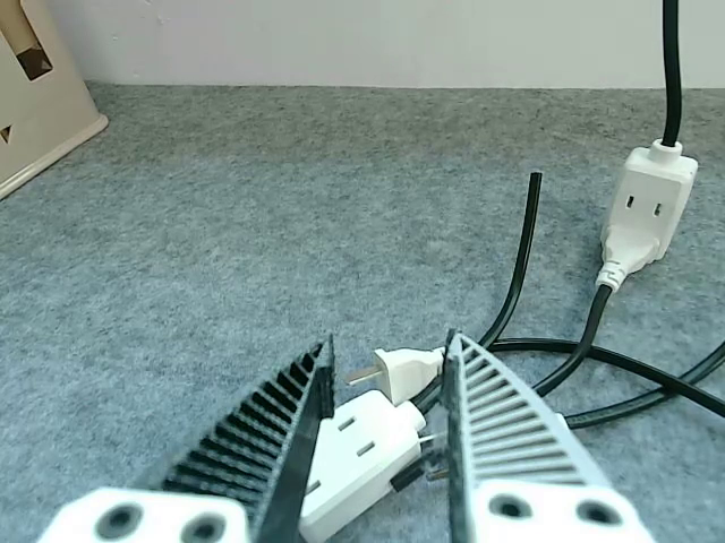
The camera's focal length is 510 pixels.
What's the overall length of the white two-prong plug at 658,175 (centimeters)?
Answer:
6.4 cm
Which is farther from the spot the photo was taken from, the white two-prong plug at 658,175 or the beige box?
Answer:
the beige box
